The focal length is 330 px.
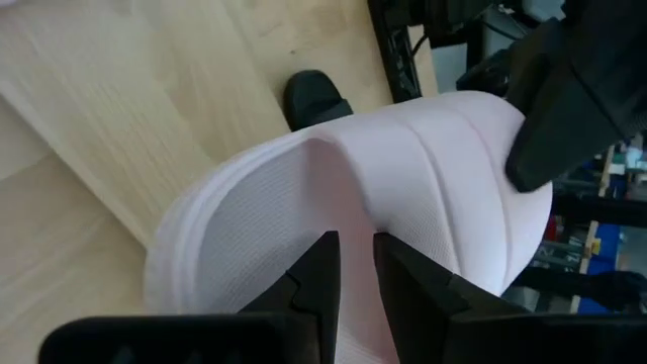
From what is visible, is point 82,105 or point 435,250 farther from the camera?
point 82,105

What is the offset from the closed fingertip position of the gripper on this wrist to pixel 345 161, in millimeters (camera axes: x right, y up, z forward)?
(-4, 27, 0)

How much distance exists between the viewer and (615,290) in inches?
24.11

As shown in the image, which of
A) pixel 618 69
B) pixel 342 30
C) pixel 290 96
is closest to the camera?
pixel 618 69

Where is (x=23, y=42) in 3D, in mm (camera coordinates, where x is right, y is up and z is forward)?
(-197, 93, 211)

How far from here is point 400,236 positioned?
4.24 inches

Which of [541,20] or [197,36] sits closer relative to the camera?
[197,36]

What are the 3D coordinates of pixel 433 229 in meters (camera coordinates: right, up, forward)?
(0.035, -0.014, 0.108)

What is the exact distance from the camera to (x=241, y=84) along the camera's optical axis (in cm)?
33.2

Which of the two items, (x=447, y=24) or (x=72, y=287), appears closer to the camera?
(x=72, y=287)

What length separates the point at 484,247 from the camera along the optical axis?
11.3cm

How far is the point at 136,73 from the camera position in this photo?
261 mm

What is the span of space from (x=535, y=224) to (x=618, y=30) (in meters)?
0.067

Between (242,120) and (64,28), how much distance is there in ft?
0.505

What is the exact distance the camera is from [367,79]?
1.840 ft

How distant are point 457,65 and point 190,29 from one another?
733 millimetres

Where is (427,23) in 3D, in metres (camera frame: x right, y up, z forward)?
(0.157, 0.252, 0.506)

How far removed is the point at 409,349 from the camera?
0.076 meters

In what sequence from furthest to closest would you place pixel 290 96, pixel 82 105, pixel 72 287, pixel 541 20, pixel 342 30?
pixel 541 20, pixel 342 30, pixel 290 96, pixel 72 287, pixel 82 105

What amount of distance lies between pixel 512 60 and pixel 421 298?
0.478ft

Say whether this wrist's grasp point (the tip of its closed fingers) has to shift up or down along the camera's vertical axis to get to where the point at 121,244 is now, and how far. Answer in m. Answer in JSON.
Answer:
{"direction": "down", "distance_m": 0.036}

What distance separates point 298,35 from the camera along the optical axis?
17.17 inches

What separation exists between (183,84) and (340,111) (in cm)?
21.6

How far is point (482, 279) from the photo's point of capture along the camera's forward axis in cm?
11.2

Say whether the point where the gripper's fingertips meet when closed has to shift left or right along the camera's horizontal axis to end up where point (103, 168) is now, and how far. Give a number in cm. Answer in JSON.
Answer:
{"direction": "left", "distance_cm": 18.4}

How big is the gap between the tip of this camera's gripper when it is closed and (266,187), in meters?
0.036

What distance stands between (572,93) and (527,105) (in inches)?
0.96
